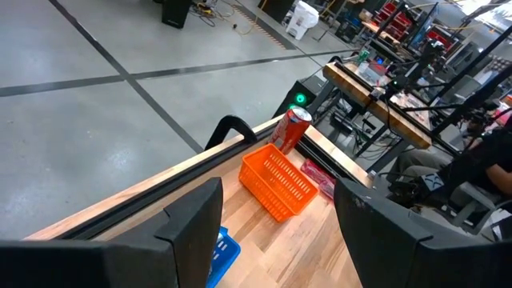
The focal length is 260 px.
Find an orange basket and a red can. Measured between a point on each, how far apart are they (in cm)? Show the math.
Orange basket: pixel (278, 180), depth ≈ 59.1 cm
Red can: pixel (294, 123), depth ≈ 61.0 cm
Offset across the image ≈ 13.7 cm
Depth offset = 61.0 - 59.1 = 1.9 cm
Distance = √(offset across the image² + depth offset²) = √(13.7² + 1.9²) = 13.8 cm
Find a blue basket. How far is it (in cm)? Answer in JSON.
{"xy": [226, 252], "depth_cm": 36.9}
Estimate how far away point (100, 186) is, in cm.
129.3
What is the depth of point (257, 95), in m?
2.82
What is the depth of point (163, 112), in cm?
191.4
